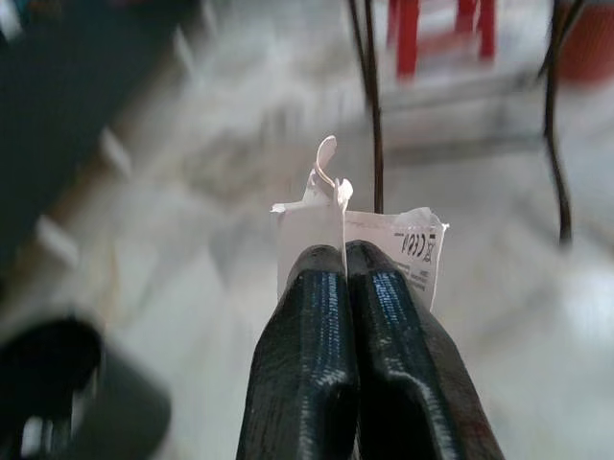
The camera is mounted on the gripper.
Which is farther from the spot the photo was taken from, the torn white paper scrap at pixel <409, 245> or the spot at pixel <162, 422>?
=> The spot at pixel <162, 422> sits farther back.
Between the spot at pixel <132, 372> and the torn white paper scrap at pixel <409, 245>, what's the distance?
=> They're about 83.8cm apart.
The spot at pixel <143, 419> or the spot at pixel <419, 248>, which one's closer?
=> Pretty sure it's the spot at pixel <419, 248>.
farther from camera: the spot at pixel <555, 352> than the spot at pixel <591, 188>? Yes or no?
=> no
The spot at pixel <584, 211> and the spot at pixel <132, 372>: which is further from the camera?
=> The spot at pixel <584, 211> is more distant.
